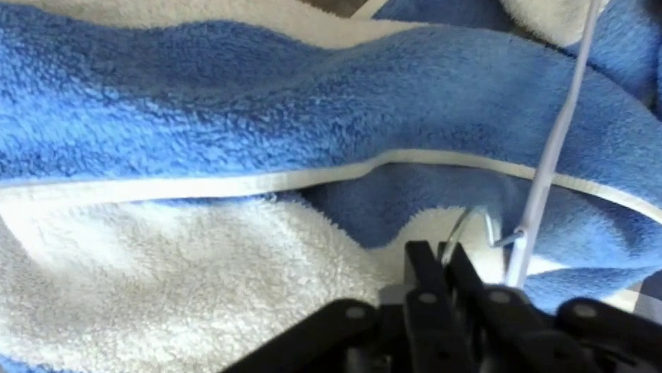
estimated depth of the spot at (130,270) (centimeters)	17
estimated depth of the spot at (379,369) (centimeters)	12
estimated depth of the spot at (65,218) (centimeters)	18
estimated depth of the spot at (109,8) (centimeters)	19
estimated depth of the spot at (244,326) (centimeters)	16
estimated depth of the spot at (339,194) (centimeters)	19
